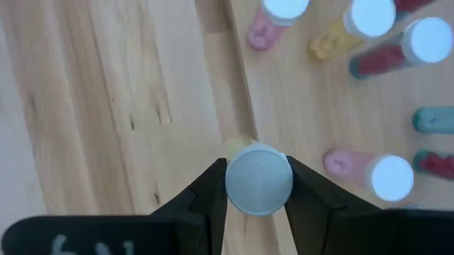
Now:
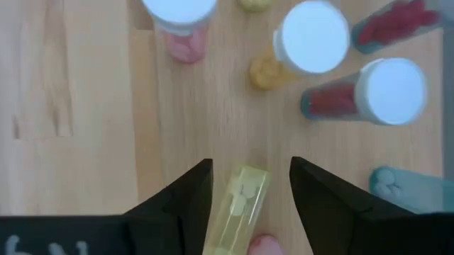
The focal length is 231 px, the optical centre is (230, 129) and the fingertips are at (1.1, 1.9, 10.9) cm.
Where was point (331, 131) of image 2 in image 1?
[376, 87]
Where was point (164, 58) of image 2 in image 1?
[246, 49]
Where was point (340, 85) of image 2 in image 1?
[385, 45]
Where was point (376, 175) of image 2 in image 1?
[418, 114]
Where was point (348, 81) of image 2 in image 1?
[391, 42]
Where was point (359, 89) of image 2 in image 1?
[405, 42]
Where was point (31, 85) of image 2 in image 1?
[137, 87]
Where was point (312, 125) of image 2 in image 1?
[361, 84]
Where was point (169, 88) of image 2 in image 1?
[253, 71]
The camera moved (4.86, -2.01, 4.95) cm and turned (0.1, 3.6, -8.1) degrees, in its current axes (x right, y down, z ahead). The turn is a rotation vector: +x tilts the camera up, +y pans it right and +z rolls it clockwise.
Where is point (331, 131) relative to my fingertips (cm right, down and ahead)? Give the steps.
In image 1: (376, 87)
Lens distortion: small
Without the rotation = (376, 87) rotated by (-0.1, -3.6, 8.1) degrees = (361, 108)
Shift in x = 361 - 331 = 30 px
Pixels from centre = 361 - 230 = 131 px
Depth = (focal length * move right - pixels from centre * move ahead) / shift = (231 * 4.86 - 131 * 4.95) / 30 = (1122.66 - 648.45) / 30 = 474.21 / 30 = 15.8 cm
Right of the camera = (x - centre x) * depth / focal length = (331 - 230) * 15.8 / 231 = 6.9 cm
Down from the camera = (y - centre y) * depth / focal length = (131 - 129) * 15.8 / 231 = 0.1 cm
Offset = (right, down, depth) - fingertips = (6.9, 0.1, 15.8) - (1.1, 1.9, 10.9) = (5.8, -1.8, 4.9) cm
Between the fingers? no
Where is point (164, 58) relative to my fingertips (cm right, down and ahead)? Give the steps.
In image 1: (246, 49)
Lens distortion: small
Without the rotation = (246, 49) rotated by (-0.1, -3.6, 8.1) degrees = (243, 52)
Shift in x = 243 - 164 = 79 px
Pixels from centre = 243 - 230 = 13 px
Depth = (focal length * move right - pixels from centre * move ahead) / shift = (231 * 4.86 - 13 * 4.95) / 79 = (1122.66 - 64.35) / 79 = 1058.31 / 79 = 13.4 cm
Right of the camera = (x - centre x) * depth / focal length = (164 - 230) * 13.4 / 231 = -3.8 cm
Down from the camera = (y - centre y) * depth / focal length = (58 - 129) * 13.4 / 231 = -4.1 cm
Offset = (right, down, depth) - fingertips = (-3.8, -4.1, 13.4) - (1.1, 1.9, 10.9) = (-4.9, -6.0, 2.5) cm
Between the fingers? no
